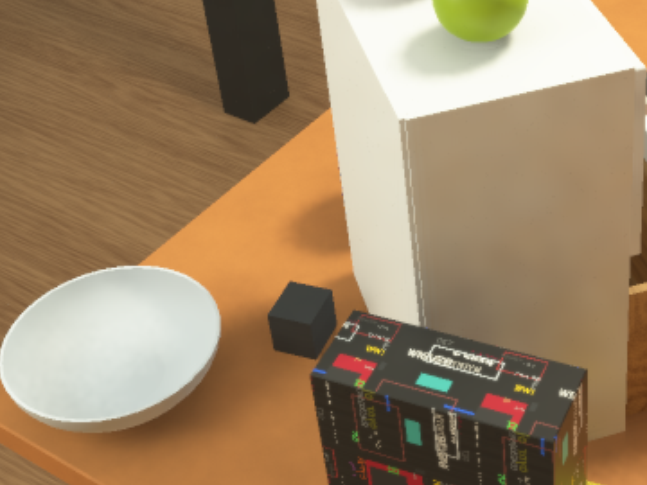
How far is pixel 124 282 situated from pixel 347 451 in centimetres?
40.3

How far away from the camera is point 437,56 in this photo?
0.86 metres

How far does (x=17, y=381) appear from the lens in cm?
113.0

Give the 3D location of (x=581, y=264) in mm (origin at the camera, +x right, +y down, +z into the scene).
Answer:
(180, 16, 922)

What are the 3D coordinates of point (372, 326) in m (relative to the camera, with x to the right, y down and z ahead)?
(0.032, 0.053, 0.852)

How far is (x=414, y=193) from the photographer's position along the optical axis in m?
0.85

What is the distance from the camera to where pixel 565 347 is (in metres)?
0.97

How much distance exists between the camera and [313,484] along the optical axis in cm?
104.5

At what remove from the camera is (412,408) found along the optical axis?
2.628 feet

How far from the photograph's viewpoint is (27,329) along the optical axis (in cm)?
116.7

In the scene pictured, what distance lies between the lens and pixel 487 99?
81.7cm

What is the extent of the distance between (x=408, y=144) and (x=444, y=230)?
7.8cm

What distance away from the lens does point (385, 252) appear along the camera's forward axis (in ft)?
3.28

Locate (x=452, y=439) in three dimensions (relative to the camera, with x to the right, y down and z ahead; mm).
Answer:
(77, 118, 802)
